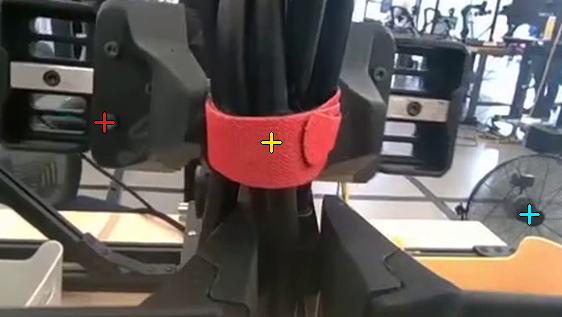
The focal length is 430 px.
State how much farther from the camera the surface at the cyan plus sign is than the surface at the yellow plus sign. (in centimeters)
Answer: 192.8 cm
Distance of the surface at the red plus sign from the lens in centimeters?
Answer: 14.8 cm
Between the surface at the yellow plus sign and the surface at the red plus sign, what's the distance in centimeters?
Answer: 9.0 cm
